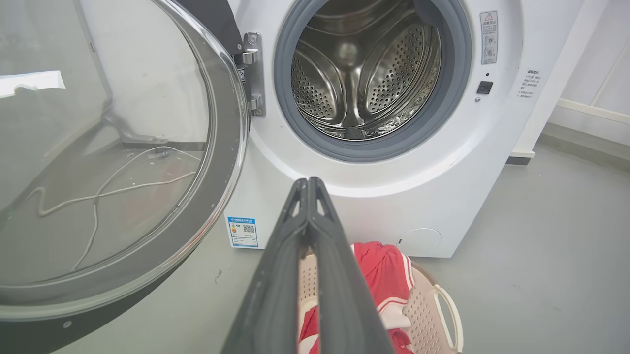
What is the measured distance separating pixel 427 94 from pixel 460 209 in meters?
0.286

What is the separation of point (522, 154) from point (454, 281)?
905mm

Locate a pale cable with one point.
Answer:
[137,186]

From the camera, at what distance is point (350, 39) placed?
0.730m

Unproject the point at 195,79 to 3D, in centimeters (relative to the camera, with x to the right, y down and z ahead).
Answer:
(-13.6, -10.5, 27.7)

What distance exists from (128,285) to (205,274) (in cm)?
45.1

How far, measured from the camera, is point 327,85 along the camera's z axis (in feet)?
2.628

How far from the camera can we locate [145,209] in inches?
11.48

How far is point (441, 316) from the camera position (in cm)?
42.3

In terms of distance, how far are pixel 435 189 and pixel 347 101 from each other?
1.462 feet

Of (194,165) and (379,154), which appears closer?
(194,165)

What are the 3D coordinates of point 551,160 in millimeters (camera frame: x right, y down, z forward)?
(1266, -51, 1216)

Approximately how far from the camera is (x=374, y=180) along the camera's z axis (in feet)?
1.776

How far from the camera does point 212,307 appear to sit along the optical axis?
0.561 m

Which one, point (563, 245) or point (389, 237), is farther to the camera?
point (563, 245)

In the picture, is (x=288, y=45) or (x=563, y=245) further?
(x=563, y=245)

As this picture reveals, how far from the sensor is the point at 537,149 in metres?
1.317

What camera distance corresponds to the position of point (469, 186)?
0.523 metres
